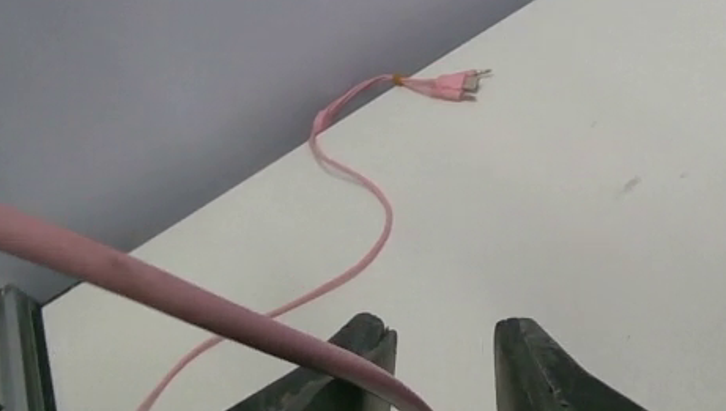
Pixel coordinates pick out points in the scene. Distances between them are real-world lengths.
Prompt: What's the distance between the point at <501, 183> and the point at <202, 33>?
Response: approximately 29.1 centimeters

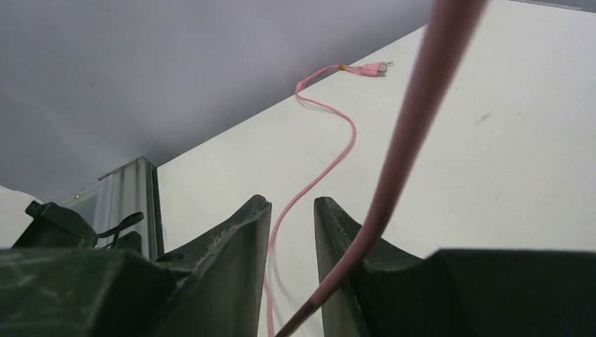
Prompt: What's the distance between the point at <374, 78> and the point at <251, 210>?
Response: approximately 44.0 centimeters

